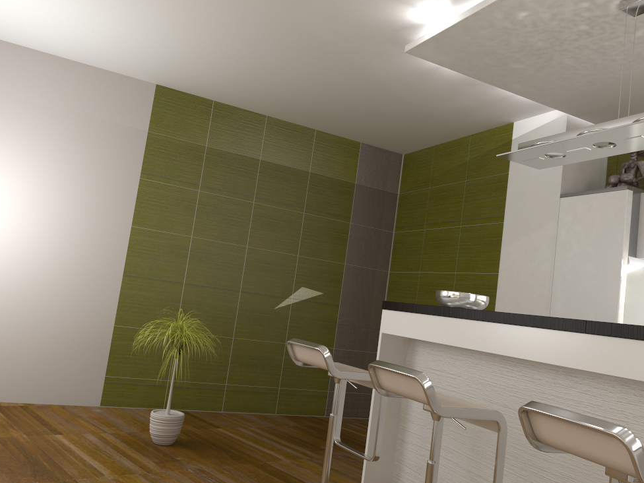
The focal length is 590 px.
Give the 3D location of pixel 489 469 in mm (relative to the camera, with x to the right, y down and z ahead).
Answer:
(832, 1130, 2912)

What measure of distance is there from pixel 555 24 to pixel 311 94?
85.9 inches

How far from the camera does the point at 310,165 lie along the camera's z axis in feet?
18.7

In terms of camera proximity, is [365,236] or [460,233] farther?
[365,236]

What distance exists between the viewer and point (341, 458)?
13.7 feet

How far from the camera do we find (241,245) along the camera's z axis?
5.36m

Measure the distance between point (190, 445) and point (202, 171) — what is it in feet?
7.80

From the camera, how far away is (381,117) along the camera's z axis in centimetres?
515

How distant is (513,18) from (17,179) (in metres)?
3.75

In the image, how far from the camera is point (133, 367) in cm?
489

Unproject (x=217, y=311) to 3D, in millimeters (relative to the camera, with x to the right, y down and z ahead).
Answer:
(-935, 628, 5228)

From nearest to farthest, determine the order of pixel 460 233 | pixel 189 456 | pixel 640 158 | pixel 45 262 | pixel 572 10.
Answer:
1. pixel 572 10
2. pixel 189 456
3. pixel 640 158
4. pixel 45 262
5. pixel 460 233

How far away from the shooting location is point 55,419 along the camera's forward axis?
4153 mm

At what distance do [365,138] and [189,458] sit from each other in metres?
3.47

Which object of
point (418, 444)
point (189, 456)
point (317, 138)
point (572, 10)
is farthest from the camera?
point (317, 138)

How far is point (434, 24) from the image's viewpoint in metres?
3.41

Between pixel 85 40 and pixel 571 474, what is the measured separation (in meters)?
4.17

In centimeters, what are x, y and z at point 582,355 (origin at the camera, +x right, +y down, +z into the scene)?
(103, 45, 232)

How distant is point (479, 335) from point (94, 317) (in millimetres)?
3251

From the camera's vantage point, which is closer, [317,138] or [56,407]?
[56,407]

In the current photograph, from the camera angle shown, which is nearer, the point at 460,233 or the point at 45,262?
the point at 45,262

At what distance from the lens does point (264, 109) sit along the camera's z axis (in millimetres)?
5357

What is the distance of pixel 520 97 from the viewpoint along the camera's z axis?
429cm
